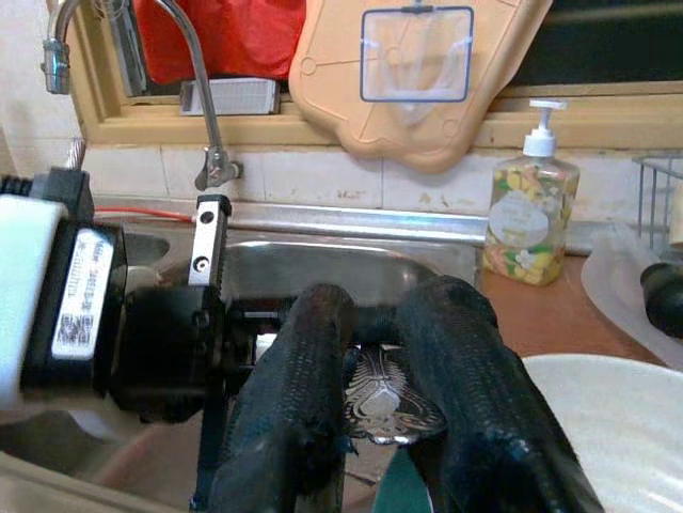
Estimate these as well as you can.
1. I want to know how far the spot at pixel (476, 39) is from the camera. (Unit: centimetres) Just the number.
49.8
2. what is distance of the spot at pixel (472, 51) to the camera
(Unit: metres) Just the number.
0.502
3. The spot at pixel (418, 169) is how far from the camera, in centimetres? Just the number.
56.8
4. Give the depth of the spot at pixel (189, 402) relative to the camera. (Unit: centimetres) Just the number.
13.7
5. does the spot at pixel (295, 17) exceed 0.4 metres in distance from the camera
Yes
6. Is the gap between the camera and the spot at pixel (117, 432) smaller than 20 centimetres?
Yes
